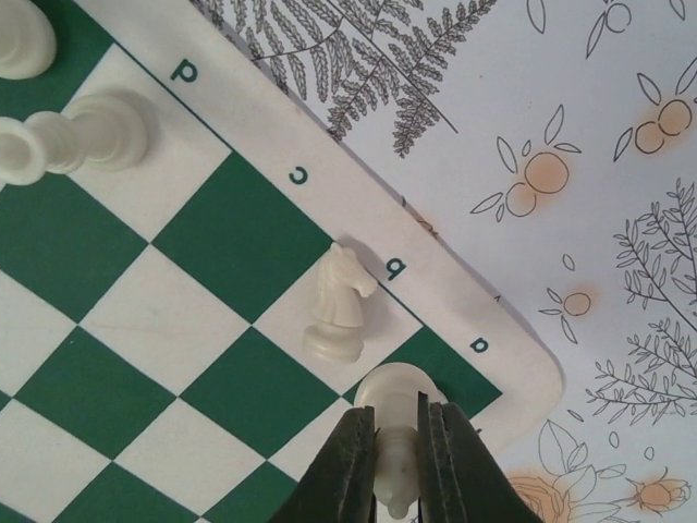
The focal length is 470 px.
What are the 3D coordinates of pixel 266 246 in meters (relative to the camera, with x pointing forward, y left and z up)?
(0.136, 0.023, 0.004)

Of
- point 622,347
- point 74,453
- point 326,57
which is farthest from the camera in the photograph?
point 74,453

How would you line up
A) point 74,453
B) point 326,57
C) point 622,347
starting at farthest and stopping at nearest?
1. point 74,453
2. point 622,347
3. point 326,57

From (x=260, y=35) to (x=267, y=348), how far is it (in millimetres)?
88

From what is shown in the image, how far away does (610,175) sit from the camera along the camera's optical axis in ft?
0.408

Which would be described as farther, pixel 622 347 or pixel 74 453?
pixel 74 453

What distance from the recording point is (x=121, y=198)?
0.440ft

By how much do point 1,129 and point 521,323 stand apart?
13.4cm

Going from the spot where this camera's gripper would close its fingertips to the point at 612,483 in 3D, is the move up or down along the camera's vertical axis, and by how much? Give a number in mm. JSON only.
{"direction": "down", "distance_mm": 47}

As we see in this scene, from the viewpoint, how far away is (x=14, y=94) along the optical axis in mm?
127

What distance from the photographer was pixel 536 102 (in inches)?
4.71

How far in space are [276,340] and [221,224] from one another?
39mm

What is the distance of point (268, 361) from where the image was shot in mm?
149

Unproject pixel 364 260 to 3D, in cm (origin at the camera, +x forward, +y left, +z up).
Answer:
(13.6, -0.5, 0.0)

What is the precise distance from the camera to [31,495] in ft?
0.566

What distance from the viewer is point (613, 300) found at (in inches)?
5.38

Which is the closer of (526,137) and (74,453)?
(526,137)

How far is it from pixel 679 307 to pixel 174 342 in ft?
0.516

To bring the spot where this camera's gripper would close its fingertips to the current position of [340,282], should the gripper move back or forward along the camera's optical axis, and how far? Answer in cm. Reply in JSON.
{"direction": "forward", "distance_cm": 4.2}

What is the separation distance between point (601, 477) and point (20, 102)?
0.703 feet

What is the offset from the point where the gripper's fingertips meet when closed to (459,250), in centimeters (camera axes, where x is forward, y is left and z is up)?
(4.0, -2.1, 3.8)

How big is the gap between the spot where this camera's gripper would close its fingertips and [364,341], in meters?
0.052

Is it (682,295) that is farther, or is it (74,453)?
(74,453)

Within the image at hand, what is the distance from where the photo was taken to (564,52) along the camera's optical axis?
0.115m

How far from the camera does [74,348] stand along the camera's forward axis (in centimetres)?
15.1

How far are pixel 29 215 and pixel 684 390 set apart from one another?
209mm

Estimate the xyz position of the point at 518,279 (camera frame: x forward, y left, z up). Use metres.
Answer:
(0.137, -0.051, -0.005)
